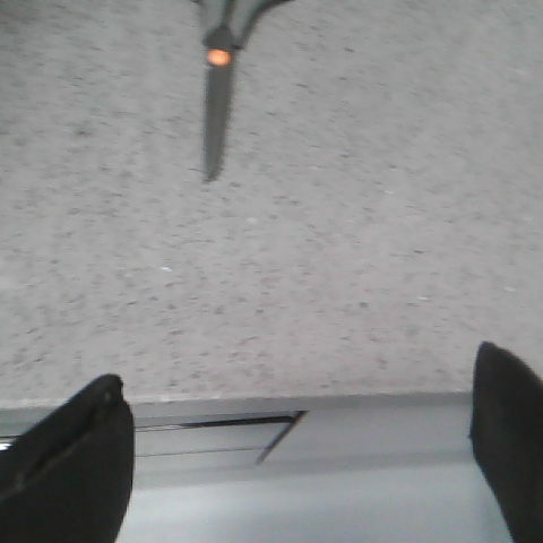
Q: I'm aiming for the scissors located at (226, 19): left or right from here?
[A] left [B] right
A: A
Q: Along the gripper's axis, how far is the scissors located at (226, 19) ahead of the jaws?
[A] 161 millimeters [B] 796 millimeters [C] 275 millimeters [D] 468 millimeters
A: C
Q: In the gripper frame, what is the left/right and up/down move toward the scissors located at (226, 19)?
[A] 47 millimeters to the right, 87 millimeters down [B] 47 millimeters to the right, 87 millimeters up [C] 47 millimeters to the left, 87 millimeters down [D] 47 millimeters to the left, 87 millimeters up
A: D
